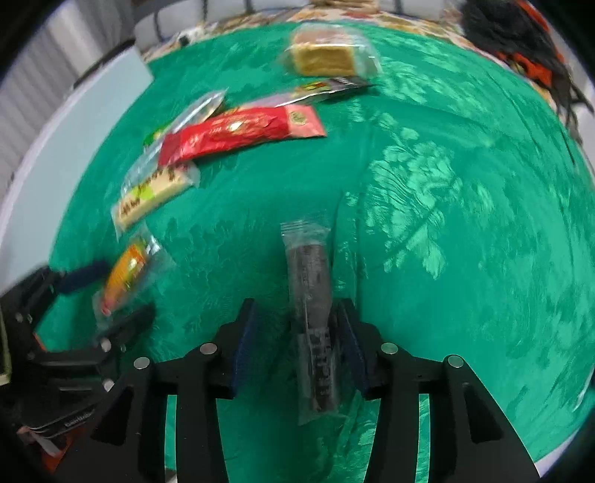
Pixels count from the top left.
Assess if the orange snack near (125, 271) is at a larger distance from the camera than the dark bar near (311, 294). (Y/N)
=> Y.
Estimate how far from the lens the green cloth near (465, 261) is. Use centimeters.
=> About 12.6cm.
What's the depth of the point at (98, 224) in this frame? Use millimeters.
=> The camera is 189mm from the point at (98, 224).
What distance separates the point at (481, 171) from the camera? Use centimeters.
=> Close to 14.6cm.
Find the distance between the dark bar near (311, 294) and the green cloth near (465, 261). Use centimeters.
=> I'd say 11.0cm.
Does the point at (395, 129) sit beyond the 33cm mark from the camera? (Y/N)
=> N.
